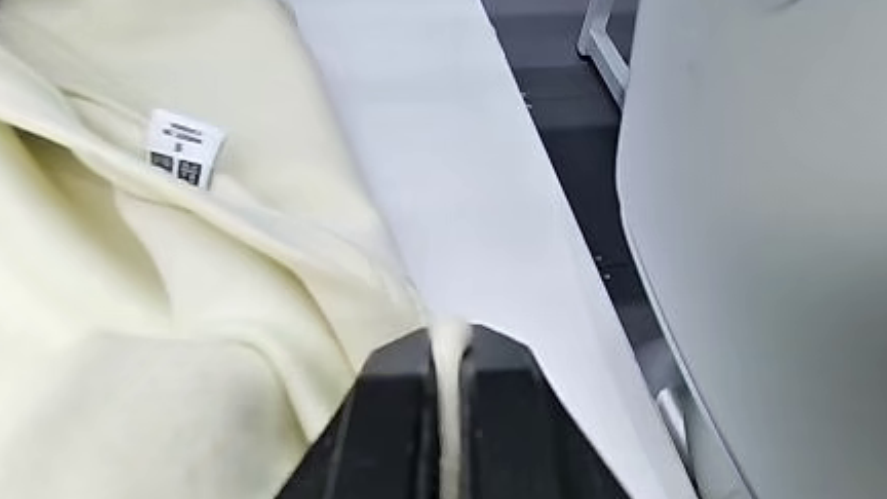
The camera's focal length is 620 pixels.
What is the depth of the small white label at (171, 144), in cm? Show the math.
Physical size ≈ 1.5 cm
Edges: (146, 136), (214, 159)
Size in pixels = √((214 − 146)² + (159 − 136)²) = 72 px
Depth = focal length × physical size ÷ size in pixels = 620 × 1.5 ÷ 72 = 12.9 cm
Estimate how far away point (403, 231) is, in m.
0.171
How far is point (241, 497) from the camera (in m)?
0.082
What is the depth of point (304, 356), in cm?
9.7
